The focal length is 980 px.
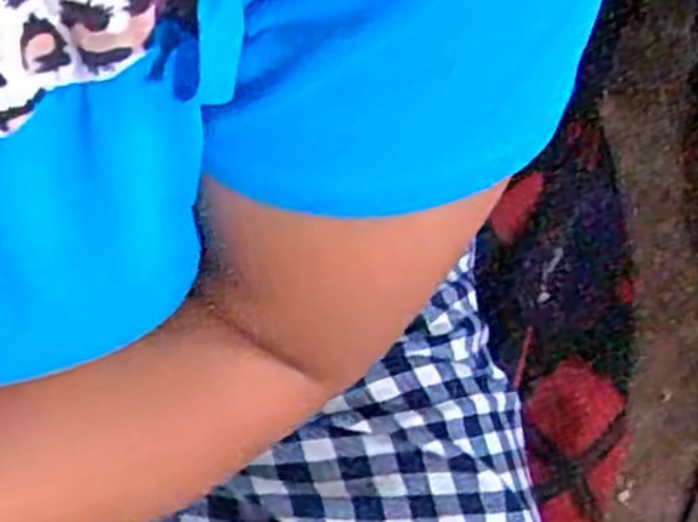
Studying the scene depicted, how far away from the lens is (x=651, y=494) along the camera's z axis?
0.53 m

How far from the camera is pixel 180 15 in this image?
0.19 metres

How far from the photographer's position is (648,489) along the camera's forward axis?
0.53 metres

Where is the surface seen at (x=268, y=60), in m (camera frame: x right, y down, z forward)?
(-0.018, -0.044, 0.218)

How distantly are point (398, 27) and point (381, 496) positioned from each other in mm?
229

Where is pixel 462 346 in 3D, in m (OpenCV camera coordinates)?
(0.050, 0.038, 0.429)

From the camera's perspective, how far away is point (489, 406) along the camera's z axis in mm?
439

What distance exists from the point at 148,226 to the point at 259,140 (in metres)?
0.04

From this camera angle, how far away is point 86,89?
20.7cm

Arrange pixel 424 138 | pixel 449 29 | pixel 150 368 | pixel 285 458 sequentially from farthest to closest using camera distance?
pixel 285 458 > pixel 150 368 > pixel 424 138 > pixel 449 29

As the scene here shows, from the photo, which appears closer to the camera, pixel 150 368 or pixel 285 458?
pixel 150 368

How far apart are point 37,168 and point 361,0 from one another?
0.265ft

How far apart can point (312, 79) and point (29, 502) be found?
16.4cm

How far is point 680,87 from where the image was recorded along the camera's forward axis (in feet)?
1.82

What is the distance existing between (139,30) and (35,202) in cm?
5.6

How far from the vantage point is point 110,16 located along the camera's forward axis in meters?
0.19

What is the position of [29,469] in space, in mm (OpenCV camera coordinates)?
(-97, 64, 299)

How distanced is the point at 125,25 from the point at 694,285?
17.19 inches

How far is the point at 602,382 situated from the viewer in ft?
1.82

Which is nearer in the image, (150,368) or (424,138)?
(424,138)

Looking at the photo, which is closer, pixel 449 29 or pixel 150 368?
pixel 449 29

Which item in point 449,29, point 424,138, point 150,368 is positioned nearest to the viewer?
point 449,29

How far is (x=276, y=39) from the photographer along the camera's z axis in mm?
214
